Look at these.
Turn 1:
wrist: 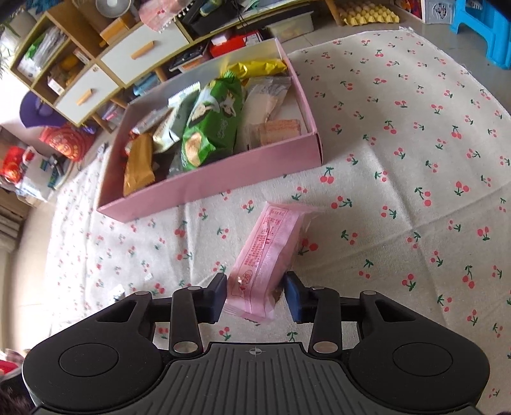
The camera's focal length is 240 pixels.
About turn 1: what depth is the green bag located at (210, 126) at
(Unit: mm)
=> The green bag located at (210, 126) sits about 193 millimetres away.
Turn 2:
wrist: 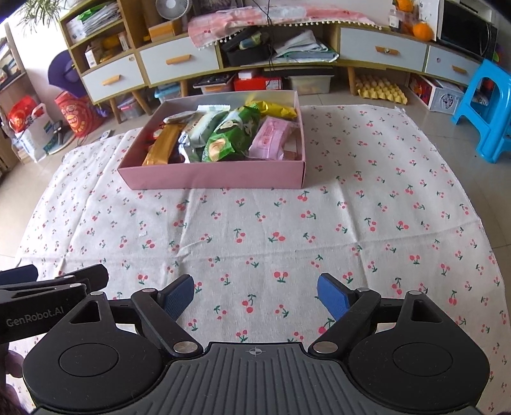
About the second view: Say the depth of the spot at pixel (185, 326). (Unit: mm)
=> Looks like 206 millimetres.
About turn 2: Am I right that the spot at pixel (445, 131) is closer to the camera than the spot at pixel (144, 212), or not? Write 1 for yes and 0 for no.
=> 0
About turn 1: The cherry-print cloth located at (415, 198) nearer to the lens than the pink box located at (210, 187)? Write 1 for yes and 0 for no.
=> 1
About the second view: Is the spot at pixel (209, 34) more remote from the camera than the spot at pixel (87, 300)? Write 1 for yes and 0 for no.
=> 1
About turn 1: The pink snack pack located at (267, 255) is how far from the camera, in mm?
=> Somewhere near 132 millimetres.
